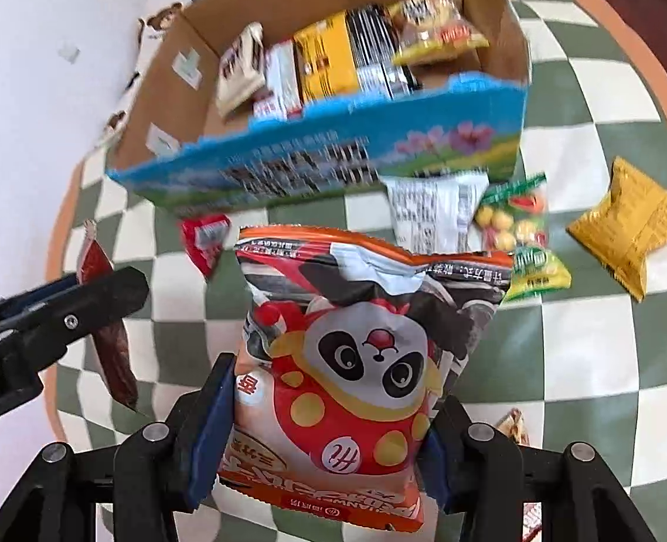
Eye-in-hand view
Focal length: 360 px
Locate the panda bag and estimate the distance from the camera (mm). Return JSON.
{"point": [349, 370], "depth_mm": 86}
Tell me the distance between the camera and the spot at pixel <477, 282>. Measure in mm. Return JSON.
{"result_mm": 83}
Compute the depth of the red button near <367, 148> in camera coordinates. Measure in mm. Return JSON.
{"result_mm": null}
